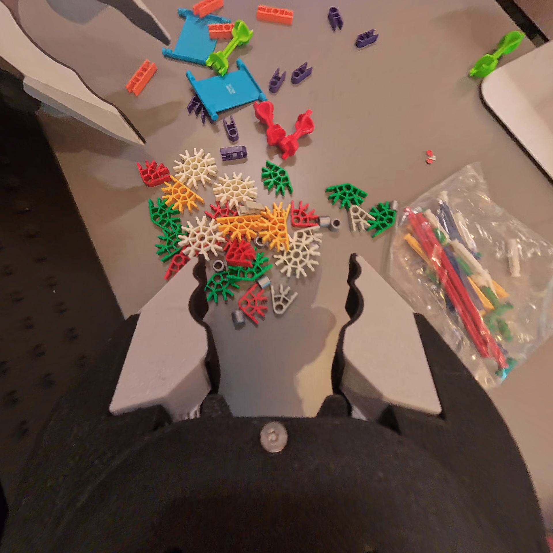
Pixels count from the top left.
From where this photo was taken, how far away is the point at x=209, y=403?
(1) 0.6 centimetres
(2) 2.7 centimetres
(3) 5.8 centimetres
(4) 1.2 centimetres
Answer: (3)
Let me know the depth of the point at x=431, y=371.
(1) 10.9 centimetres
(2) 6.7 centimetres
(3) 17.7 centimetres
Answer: (2)
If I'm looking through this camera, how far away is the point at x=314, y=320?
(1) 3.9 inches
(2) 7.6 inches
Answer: (2)
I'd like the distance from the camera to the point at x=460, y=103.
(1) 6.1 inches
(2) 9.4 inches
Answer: (2)
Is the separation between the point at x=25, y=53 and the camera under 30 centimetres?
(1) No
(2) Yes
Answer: (2)
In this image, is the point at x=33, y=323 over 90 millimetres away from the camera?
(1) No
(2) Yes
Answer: (2)
